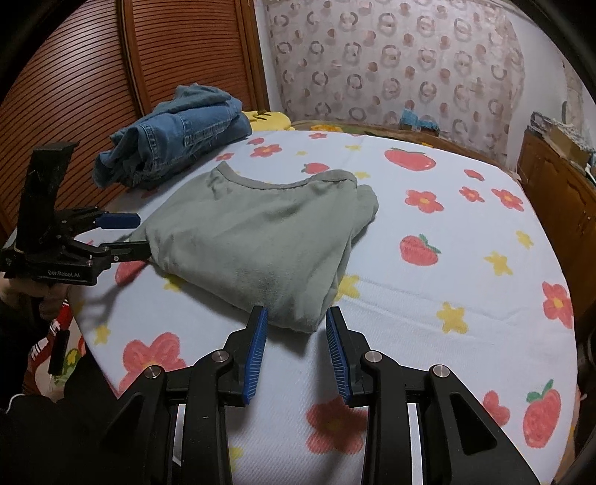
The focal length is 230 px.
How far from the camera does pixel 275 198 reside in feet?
0.593

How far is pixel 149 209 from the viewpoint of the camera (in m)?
0.264

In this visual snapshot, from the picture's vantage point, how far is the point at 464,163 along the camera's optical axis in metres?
0.252

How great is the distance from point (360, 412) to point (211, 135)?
372mm

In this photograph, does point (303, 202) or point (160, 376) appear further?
point (303, 202)

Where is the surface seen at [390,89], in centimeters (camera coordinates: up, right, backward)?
(127.0, 71.4, -129.9)

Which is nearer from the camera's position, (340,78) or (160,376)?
(160,376)

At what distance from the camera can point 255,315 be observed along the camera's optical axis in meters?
0.109

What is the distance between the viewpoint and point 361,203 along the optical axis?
16.9 centimetres

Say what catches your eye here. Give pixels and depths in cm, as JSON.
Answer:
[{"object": "bedsheet", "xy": [428, 298], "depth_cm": 13.3}]

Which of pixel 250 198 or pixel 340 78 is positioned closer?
pixel 250 198

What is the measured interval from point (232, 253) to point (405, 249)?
122 millimetres

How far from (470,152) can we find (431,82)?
2.435 ft

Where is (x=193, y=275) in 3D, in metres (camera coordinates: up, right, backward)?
(-0.010, -0.069, -0.151)

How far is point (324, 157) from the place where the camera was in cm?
27.9

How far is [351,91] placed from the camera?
145.1 cm

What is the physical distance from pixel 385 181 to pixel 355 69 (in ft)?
5.786

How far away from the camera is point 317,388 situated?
0.356ft
